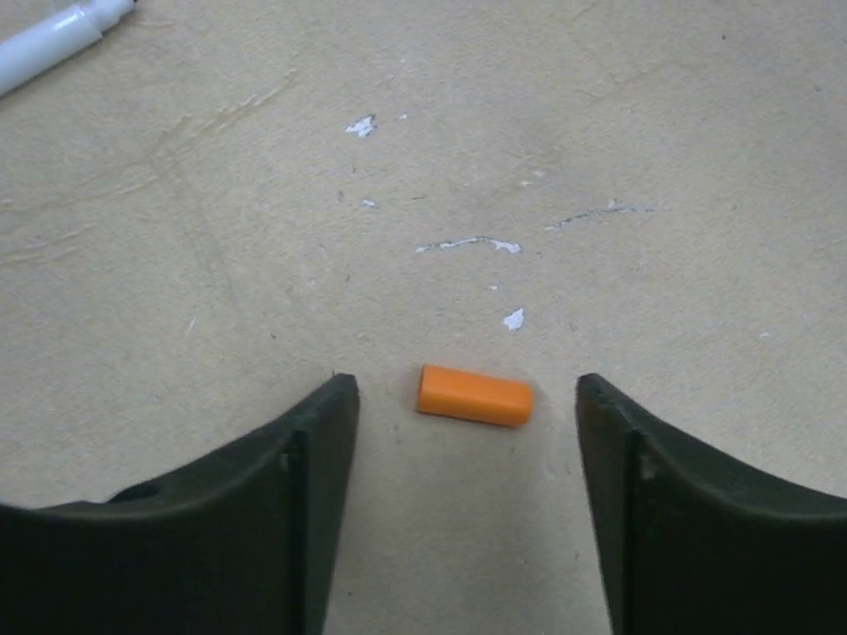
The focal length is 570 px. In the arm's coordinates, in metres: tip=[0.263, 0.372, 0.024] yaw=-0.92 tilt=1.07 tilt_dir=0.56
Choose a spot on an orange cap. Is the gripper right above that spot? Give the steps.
Orange cap: at (463, 396)
Where the gripper would land: (464, 386)
Gap right in the picture ≈ 0.000 m
Gap up in the picture ≈ -0.003 m
Picture right, in the arm's axes = (cos(yaw), sin(yaw)) = (cos(-0.92), sin(-0.92)) = (0.606, -0.796)
Picture up, in the arm's axes = (-sin(yaw), cos(yaw)) = (0.796, 0.606)
Move = gap right · picture right + gap up · picture up = 0.000 · (0.606, -0.796) + (-0.003) · (0.796, 0.606) = (-0.002, -0.002) m
Target = tip + move = (0.263, 0.372) + (-0.002, -0.002) = (0.261, 0.370) m
Length of the move = √((-0.002)² + (-0.002)²) = 0.003 m
Lined up (within 0.02 m)? 0.003 < 0.02, so yes
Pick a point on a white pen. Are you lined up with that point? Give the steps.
White pen: at (11, 62)
Where the gripper would land: (464, 386)
Gap right in the picture ≈ -0.121 m
Gap up in the picture ≈ 0.084 m
Picture right, in the arm's axes = (cos(yaw), sin(yaw)) = (cos(-0.92), sin(-0.92)) = (0.606, -0.796)
Picture up, in the arm's axes = (-sin(yaw), cos(yaw)) = (0.796, 0.606)
Move = gap right · picture right + gap up · picture up = -0.121 · (0.606, -0.796) + 0.084 · (0.796, 0.606) = (-0.006, 0.147) m
Target = tip + move = (0.263, 0.372) + (-0.006, 0.147) = (0.257, 0.519) m
Length of the move = √((-0.006)² + 0.147²) = 0.147 m
Lined up (within 0.02 m)? 0.147 ≥ 0.02, so no
